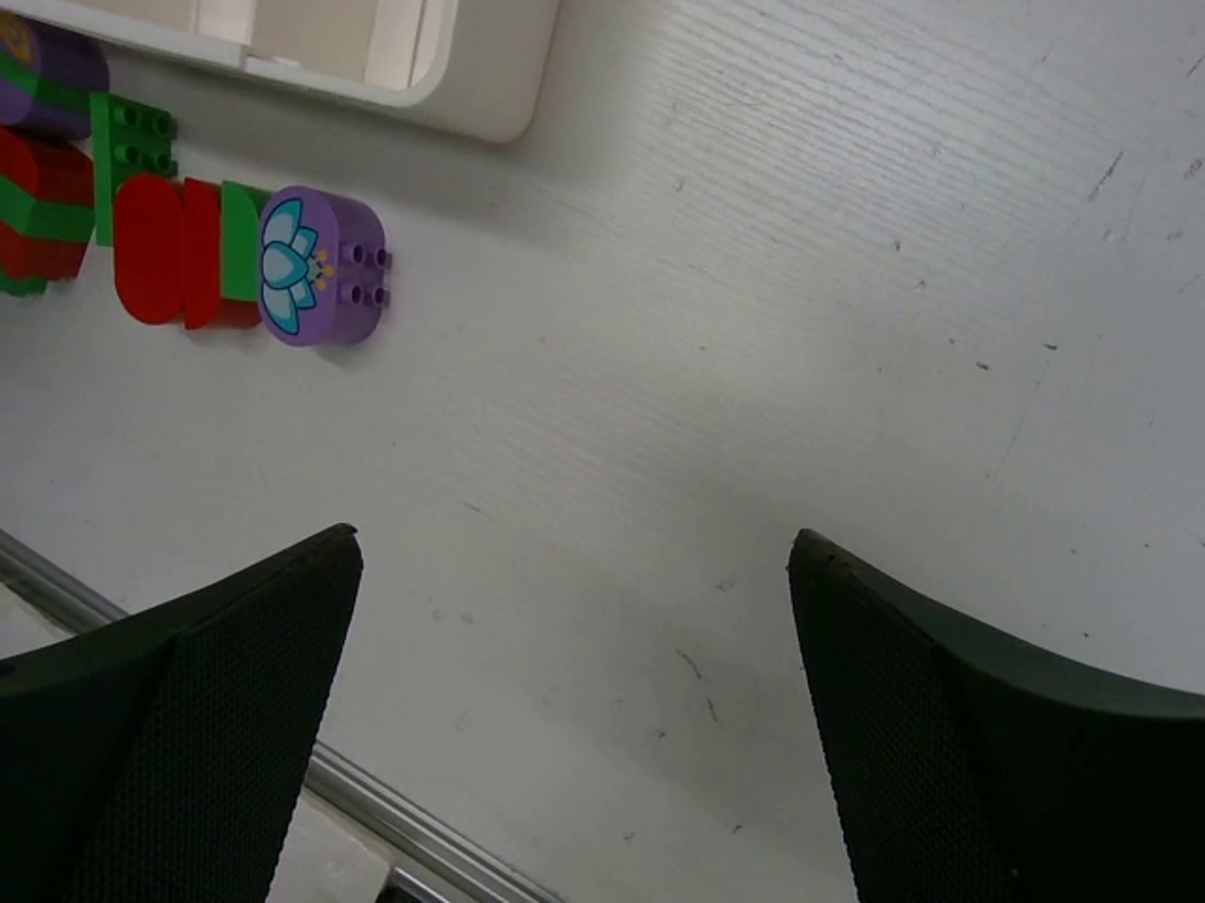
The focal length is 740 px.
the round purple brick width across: 5.1 centimetres
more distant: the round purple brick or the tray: the round purple brick
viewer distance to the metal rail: 36.7 centimetres
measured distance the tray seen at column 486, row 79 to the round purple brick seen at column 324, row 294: 11.0 centimetres
